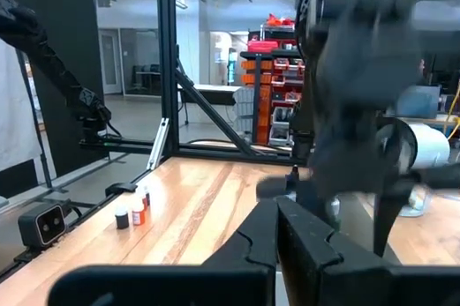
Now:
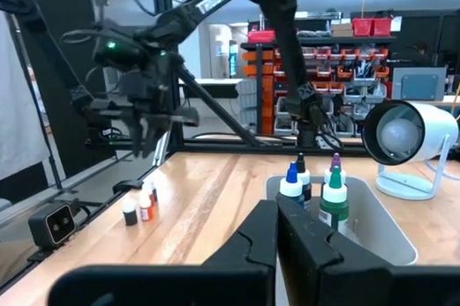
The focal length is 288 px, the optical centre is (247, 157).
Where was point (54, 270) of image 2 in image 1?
[41, 271]
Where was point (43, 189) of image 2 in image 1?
[32, 187]
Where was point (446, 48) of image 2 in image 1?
[440, 69]
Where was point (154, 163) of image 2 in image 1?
[149, 167]
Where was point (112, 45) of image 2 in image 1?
moved
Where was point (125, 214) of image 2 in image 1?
[117, 217]
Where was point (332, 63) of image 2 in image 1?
hidden
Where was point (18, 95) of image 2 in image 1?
[14, 91]
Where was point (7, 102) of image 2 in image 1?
[1, 97]
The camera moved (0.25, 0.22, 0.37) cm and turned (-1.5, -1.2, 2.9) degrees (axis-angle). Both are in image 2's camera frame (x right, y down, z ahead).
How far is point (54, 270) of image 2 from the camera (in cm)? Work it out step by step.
Match in image 1: (41, 271)
Lens distortion: small
With the camera's turn undone = (41, 271) rotated by (1.5, 1.2, -2.9) degrees = (58, 271)
Parallax in x = 58 - 54 = 4 px, too small to triangulate
Estimated depth ~ 35.6 cm
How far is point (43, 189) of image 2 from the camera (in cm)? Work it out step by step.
Match in image 1: (32, 187)
Lens distortion: small
With the camera's turn undone = (32, 187) rotated by (1.5, 1.2, -2.9) degrees = (43, 189)
Parallax in x = 43 - 43 = 0 px, too small to triangulate
Estimated depth ~ 232.4 cm
